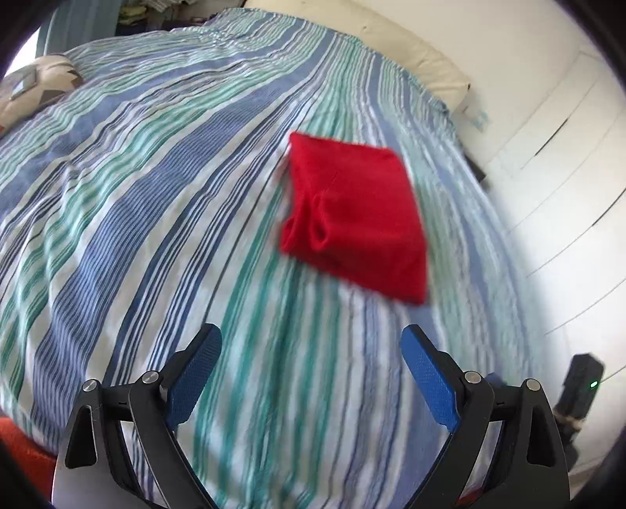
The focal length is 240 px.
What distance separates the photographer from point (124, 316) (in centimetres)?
13.3

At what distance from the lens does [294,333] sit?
0.19 meters

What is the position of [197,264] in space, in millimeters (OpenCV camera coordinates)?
(-90, 3, 180)

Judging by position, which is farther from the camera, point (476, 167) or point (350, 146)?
point (476, 167)

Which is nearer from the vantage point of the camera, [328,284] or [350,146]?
[328,284]

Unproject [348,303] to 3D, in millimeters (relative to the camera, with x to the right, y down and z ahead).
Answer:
(36, 40, 225)

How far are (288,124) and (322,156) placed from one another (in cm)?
13.5

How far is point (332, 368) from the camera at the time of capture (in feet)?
0.60

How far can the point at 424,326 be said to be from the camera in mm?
250

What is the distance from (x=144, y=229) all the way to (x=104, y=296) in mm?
68

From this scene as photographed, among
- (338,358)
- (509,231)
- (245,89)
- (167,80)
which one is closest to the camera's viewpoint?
(338,358)

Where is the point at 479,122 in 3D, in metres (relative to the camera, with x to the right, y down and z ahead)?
(1.393, -1.140, 1.380)

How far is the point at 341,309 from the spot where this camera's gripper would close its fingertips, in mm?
93

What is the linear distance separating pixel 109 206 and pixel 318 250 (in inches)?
8.23

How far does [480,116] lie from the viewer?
134.2 cm

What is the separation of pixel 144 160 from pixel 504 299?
67.4 cm

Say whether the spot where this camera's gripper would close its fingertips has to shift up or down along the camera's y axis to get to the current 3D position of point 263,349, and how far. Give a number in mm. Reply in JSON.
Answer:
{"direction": "down", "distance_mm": 32}

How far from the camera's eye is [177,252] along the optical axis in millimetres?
177

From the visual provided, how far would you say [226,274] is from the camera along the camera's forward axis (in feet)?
0.62

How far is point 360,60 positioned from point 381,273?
134.5cm

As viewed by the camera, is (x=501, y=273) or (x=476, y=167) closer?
(x=501, y=273)

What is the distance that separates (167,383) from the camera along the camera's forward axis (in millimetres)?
63

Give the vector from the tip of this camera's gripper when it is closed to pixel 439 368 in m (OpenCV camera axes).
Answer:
(0.049, 0.005, -0.056)

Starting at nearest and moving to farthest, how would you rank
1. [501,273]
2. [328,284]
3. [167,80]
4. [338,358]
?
[338,358], [328,284], [167,80], [501,273]

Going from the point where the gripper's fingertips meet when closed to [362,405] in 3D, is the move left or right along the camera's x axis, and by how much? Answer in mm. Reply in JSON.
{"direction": "right", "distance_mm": 45}

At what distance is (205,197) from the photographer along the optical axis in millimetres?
215

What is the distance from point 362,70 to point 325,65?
0.23 meters
